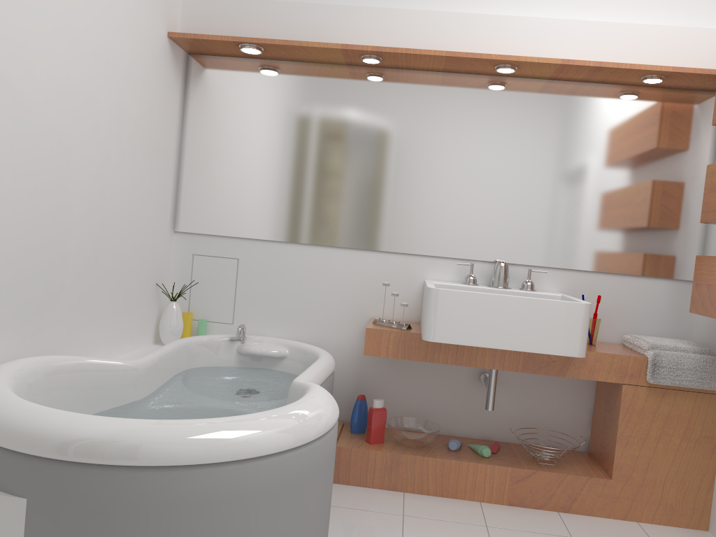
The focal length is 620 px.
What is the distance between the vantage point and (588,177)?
2.94m

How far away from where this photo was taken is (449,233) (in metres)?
3.01

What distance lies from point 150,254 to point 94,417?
1.63 metres

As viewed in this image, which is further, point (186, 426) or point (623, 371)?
point (623, 371)

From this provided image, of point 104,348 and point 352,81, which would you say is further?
point 352,81

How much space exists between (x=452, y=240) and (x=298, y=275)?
77 centimetres

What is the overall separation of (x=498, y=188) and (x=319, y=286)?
99cm

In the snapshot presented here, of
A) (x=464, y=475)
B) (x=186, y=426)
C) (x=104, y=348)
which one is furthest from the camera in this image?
(x=464, y=475)

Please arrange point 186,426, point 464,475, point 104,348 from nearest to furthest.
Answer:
1. point 186,426
2. point 104,348
3. point 464,475

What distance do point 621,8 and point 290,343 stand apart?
222 cm

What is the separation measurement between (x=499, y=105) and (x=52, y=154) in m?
1.96

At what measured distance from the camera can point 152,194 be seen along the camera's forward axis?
2836 mm

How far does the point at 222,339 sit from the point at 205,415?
846 millimetres

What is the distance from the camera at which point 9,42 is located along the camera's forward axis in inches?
69.8

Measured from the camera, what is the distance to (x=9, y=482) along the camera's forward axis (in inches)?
51.5

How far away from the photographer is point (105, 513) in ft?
4.21

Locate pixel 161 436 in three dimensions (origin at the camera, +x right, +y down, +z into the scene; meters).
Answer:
(-0.42, 0.36, 1.31)

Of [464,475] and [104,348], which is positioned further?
[464,475]

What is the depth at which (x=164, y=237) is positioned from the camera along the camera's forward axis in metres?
3.02

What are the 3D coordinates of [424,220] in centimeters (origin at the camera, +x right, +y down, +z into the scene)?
(32, -23, 302)

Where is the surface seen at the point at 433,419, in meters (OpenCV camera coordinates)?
(0.37, 0.74, 3.06)

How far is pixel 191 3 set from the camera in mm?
2944

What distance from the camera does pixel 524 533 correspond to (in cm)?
244
